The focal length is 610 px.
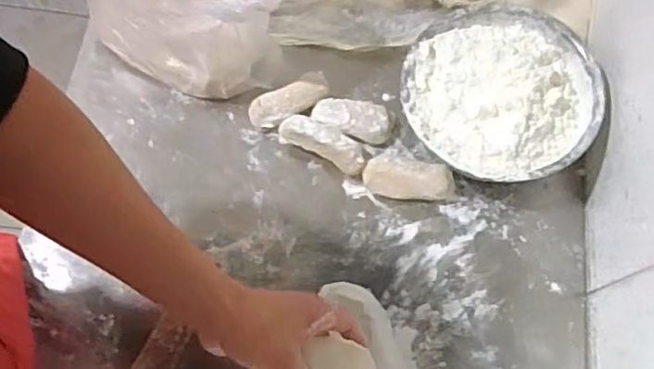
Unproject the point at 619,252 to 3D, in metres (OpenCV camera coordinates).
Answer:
(0.279, 0.065, 0.587)

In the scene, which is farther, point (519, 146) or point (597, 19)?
point (597, 19)

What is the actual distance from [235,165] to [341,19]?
22.4cm

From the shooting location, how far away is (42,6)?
5.540 ft

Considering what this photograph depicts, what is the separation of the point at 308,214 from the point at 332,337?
0.187 m

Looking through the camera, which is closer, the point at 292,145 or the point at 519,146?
the point at 519,146

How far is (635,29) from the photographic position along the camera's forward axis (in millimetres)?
651

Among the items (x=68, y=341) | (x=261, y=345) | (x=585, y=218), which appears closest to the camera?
(x=261, y=345)

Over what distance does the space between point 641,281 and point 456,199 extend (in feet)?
0.665

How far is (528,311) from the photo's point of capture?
62.8 centimetres

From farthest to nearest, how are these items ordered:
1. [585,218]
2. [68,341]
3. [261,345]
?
[585,218], [68,341], [261,345]

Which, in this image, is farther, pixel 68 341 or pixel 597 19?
pixel 597 19

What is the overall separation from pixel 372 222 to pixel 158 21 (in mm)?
309

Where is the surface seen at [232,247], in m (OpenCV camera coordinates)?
(-0.100, 0.066, 0.653)

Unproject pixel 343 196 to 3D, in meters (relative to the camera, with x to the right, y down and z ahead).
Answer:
(0.018, 0.013, 0.677)

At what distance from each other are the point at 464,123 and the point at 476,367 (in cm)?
24.5

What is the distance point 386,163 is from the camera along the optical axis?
25.98 inches

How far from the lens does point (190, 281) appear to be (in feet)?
1.481

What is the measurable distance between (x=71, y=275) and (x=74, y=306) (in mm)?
31

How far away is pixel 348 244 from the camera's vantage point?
0.658m

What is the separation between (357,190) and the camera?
2.220 ft

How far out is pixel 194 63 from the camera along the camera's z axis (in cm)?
67.3

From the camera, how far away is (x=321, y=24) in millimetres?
752
